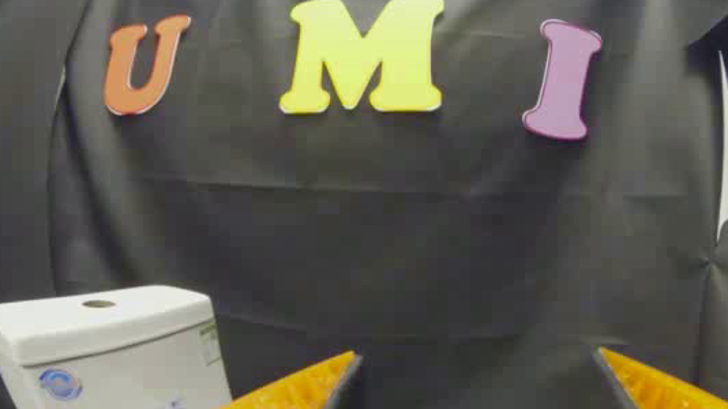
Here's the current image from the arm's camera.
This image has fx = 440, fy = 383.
Depth-wise, the surface at (x=142, y=26) or the surface at (x=566, y=393): which comes first? surface at (x=566, y=393)
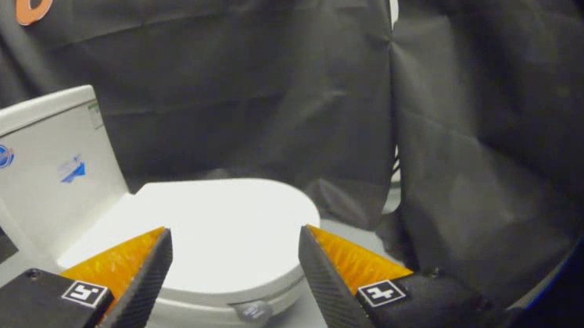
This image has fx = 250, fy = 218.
Depth-wise, the surface at (x=221, y=176) or the toilet lid at (x=208, y=238): which comes first? toilet lid at (x=208, y=238)
